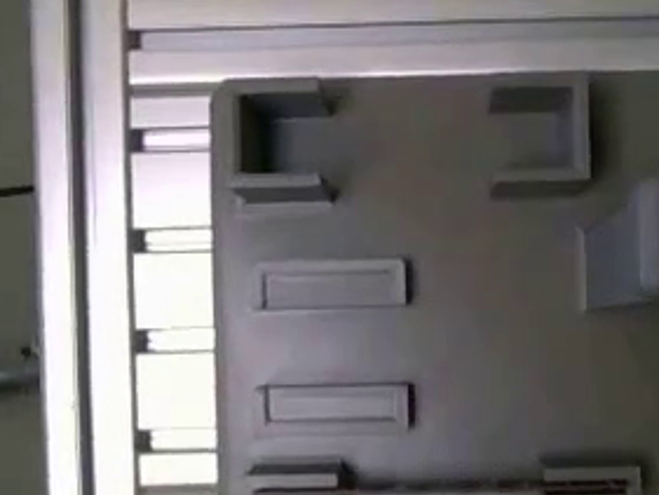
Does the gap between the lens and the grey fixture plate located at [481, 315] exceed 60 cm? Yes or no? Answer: No.
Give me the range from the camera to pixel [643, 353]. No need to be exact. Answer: Roughly 34 cm.
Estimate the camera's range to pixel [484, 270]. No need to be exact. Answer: Roughly 35 cm.
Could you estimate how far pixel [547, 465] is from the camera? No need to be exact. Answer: Roughly 34 cm.
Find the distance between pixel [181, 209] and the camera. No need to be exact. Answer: Roughly 38 cm.
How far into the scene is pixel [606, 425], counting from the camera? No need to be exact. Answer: Roughly 34 cm.
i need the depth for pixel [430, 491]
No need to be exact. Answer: Roughly 34 cm.
